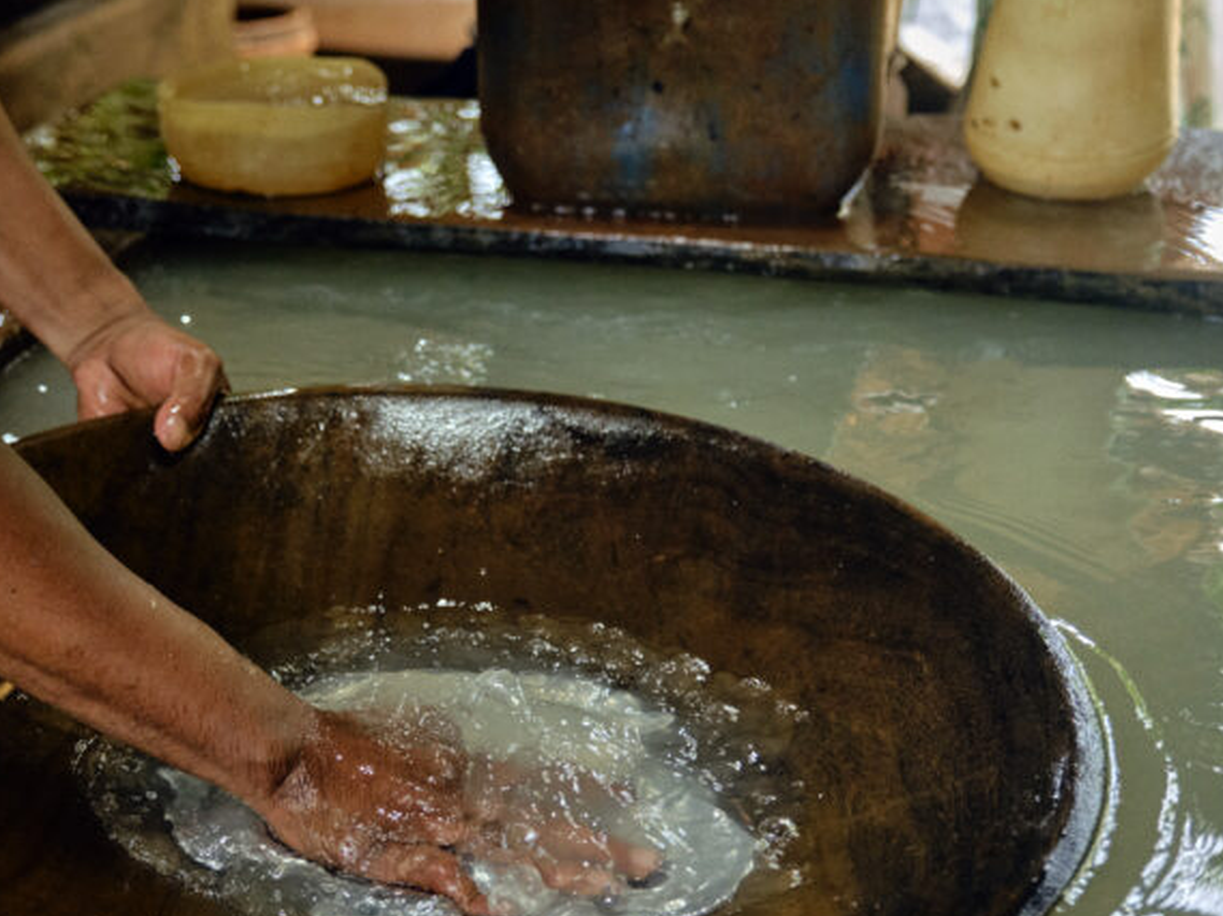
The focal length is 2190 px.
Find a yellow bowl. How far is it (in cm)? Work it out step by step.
Location: (276, 123)
Edges: (160, 125), (385, 123)
Apparent span = √((385 - 160)² + (125 - 123)²) = 225 px
True span ≈ 17.9 cm
Distance = focal length × true span / apparent span = 2190 × 17.9 / 225 = 174.2 cm
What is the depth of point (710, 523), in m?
1.12
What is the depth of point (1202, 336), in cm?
150.8
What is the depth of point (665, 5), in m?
1.59
